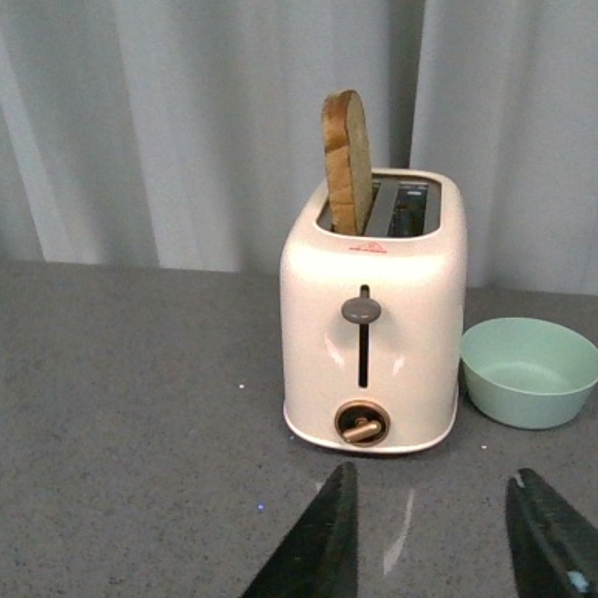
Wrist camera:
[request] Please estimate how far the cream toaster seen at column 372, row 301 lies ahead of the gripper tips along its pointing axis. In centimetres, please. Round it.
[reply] The cream toaster seen at column 372, row 301: 26 cm.
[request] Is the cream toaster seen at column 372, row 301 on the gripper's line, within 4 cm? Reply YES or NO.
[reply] NO
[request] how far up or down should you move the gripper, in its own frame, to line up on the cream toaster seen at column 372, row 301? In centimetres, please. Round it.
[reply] Move 9 cm down.
